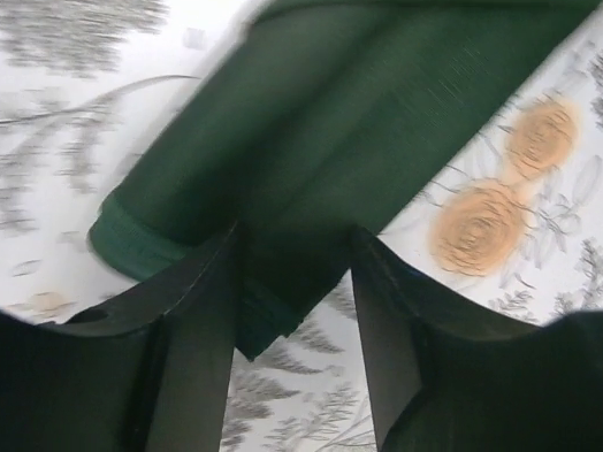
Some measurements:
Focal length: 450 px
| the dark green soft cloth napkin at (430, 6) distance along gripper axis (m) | 0.047 |
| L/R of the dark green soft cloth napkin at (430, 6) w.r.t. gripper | right |
